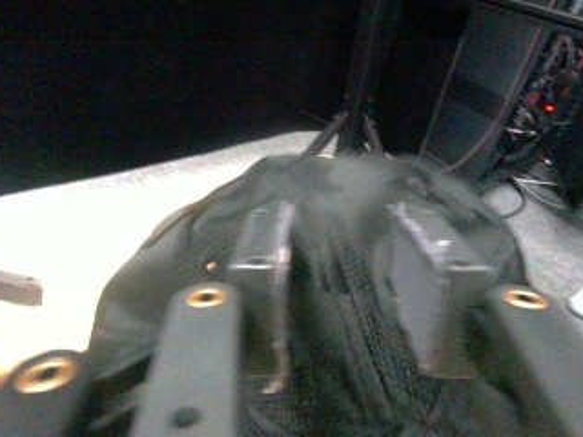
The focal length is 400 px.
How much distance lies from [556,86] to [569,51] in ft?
0.468

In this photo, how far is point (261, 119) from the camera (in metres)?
1.410

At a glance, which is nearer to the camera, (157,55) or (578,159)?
(157,55)

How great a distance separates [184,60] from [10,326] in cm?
92.4

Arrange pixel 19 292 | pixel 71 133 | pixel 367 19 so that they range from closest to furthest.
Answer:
1. pixel 19 292
2. pixel 71 133
3. pixel 367 19

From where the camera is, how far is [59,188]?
3.528 feet

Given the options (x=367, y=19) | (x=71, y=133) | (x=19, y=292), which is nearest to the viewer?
(x=19, y=292)

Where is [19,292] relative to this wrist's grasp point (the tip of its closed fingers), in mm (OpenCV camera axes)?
(-204, 46, 171)

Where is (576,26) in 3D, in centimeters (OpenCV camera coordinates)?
(63.6, -42.8, 85.8)

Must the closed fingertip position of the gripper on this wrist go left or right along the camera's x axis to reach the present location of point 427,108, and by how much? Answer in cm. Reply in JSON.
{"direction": "right", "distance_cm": 49.6}

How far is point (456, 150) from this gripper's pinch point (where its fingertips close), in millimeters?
1546

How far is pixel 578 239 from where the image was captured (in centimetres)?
156.0

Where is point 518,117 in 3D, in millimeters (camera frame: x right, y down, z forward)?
(971, -433, 1658)

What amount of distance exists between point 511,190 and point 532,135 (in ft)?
0.840

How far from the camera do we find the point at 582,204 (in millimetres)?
1413

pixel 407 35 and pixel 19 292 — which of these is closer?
pixel 19 292

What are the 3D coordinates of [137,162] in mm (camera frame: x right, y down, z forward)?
(-468, -170, 1219)

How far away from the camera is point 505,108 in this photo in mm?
1294

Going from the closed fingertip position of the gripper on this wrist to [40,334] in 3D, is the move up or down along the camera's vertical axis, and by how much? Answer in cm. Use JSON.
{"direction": "down", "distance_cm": 9.8}

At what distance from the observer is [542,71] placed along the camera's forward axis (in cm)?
166.5

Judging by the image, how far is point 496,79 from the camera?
1276 millimetres

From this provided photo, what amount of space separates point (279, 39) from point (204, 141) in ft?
1.328

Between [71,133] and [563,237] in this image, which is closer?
[71,133]

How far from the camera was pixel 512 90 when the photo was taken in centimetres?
125.1

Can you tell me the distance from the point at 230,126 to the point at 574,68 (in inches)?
56.92

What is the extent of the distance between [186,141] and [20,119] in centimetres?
44.6

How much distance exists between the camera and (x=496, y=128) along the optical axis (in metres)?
1.353
